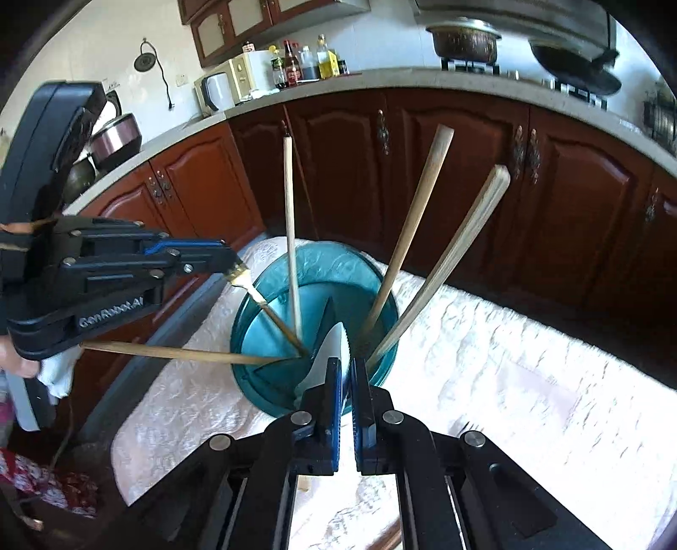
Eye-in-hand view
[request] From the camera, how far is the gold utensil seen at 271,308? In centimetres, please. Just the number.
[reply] 20
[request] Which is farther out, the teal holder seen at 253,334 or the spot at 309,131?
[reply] spot at 309,131
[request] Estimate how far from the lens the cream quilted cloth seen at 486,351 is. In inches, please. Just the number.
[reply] 9
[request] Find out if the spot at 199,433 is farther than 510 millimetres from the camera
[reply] No.
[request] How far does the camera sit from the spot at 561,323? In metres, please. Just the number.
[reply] 0.71
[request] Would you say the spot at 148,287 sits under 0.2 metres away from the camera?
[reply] Yes.
